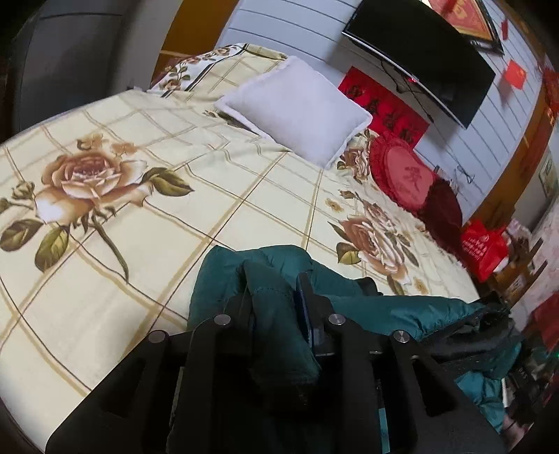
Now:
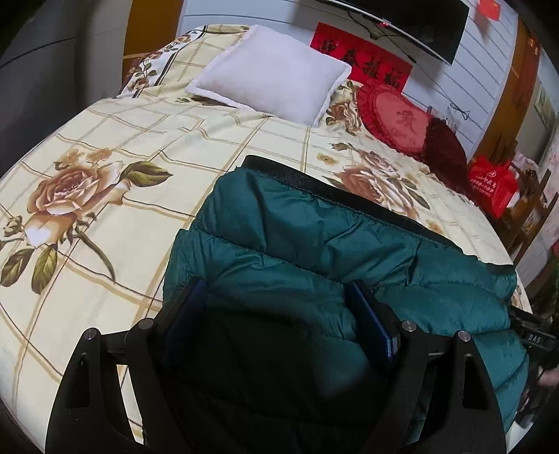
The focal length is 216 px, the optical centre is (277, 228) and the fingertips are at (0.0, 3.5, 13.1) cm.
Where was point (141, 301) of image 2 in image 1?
[152, 306]
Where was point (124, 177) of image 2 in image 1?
[147, 180]
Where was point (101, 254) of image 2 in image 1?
[116, 252]
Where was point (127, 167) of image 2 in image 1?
[151, 170]
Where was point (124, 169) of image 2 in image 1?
[147, 171]
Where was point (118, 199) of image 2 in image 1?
[139, 201]
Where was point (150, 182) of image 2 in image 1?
[172, 192]
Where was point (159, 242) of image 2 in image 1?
[175, 255]
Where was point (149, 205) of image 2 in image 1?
[169, 215]
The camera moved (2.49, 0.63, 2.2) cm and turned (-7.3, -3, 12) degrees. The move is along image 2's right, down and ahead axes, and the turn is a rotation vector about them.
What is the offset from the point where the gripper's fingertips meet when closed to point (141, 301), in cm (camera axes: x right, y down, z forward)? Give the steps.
Same point in image 1: (152, 306)
Lens distortion: too large to triangulate
Depth by eye ≈ 13.6 cm
Right of the camera ≈ -10.5 cm
Down from the camera ≈ 5.6 cm
From the fingertips = (right, down, depth) − fingertips = (-10.5, 5.6, 13.6) − (0.0, 3.5, 13.1) = (-10.5, 2.1, 0.5) cm
Would the fingertips close on that exact spot? no
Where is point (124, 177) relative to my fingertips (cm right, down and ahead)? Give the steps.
Same point in image 1: (147, 180)
Lens distortion: too large to triangulate
Depth by eye ≈ 22.0 cm
Right of the camera ≈ -19.5 cm
Down from the camera ≈ -6.5 cm
From the fingertips = (right, down, depth) − fingertips = (-19.5, -6.5, 22.0) − (0.0, 3.5, 13.1) = (-19.5, -10.0, 8.9) cm
Would the fingertips close on that exact spot? no
